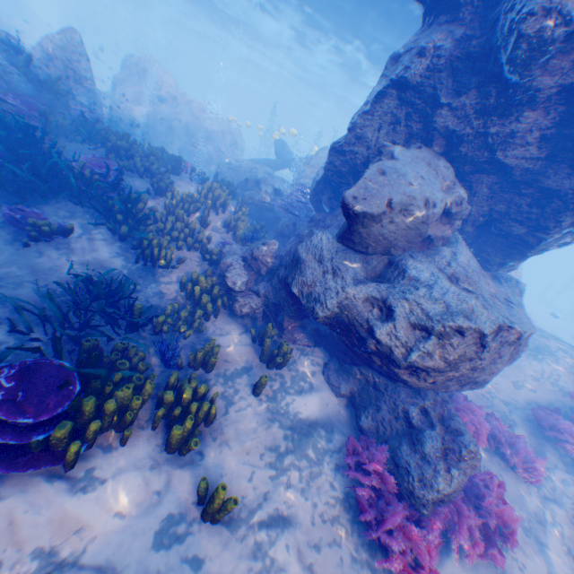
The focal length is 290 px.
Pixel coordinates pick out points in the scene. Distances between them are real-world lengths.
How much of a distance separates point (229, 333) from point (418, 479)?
15.2 feet

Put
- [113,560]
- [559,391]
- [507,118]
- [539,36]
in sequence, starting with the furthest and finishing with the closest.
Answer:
[559,391] > [507,118] > [539,36] > [113,560]

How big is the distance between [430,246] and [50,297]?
798 cm

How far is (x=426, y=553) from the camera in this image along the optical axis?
445 cm

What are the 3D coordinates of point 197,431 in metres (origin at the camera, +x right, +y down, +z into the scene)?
(-1.40, 2.27, 4.49)

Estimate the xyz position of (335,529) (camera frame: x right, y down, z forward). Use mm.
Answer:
(738, 3665, 4336)

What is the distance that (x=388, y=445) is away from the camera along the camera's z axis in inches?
213

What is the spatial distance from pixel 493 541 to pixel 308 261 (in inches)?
246

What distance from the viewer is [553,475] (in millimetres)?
7988

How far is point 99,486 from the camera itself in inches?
140

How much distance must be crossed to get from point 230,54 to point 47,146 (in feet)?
171

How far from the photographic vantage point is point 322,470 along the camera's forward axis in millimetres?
5016

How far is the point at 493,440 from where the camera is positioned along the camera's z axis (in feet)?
25.6

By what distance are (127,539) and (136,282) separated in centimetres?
494

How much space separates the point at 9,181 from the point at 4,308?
12.1 ft

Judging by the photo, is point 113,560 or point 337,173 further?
point 337,173

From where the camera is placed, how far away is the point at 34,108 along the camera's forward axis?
7730mm

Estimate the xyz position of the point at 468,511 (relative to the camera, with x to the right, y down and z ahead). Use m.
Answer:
(3.39, 4.19, 5.36)

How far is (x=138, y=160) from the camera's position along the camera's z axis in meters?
9.52

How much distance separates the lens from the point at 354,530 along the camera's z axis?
14.6 feet

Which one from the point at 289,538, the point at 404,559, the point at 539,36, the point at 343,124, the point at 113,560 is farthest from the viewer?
the point at 343,124

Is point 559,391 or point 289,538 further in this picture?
point 559,391

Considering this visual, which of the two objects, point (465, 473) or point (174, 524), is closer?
point (174, 524)
